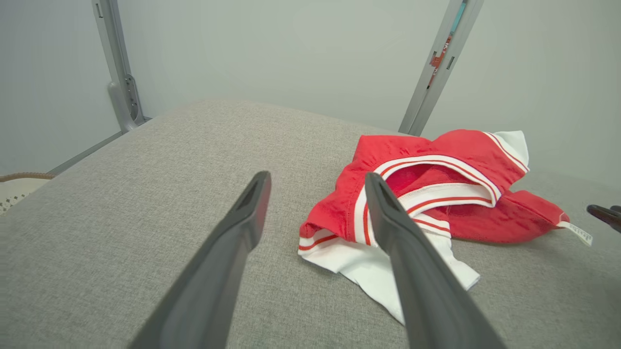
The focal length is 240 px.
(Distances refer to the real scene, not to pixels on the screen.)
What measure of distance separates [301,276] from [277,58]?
68.0 centimetres

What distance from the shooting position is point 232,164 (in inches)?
11.53

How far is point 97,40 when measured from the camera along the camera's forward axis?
2.127ft

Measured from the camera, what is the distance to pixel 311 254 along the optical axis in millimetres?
204

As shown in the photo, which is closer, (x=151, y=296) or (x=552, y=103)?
(x=151, y=296)

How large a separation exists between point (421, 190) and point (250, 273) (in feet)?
0.580

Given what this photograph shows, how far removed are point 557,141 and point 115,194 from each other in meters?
1.079

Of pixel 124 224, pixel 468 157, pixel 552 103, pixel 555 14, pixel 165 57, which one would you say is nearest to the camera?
pixel 124 224

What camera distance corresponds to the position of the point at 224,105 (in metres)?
0.453

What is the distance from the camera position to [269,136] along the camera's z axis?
36.0 cm

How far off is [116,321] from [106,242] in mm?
71

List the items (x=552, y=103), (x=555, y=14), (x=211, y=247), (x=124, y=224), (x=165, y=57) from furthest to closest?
(x=165, y=57) > (x=552, y=103) > (x=555, y=14) > (x=124, y=224) > (x=211, y=247)

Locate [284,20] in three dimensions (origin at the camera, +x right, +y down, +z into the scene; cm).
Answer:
(-7.5, -41.1, 66.2)

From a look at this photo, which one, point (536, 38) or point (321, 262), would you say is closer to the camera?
point (321, 262)

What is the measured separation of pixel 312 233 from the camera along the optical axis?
0.204 meters

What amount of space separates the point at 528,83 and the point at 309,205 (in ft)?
2.525

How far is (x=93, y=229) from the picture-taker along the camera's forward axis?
0.202m

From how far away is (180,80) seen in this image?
0.818m

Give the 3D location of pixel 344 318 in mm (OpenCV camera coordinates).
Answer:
(25, 116, 175)

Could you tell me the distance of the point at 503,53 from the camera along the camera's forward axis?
611 millimetres

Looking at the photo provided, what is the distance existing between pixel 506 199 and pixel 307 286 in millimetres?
223

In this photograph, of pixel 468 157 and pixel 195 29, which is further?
pixel 195 29

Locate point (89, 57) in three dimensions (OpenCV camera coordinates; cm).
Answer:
(-62.7, -30.4, 63.6)
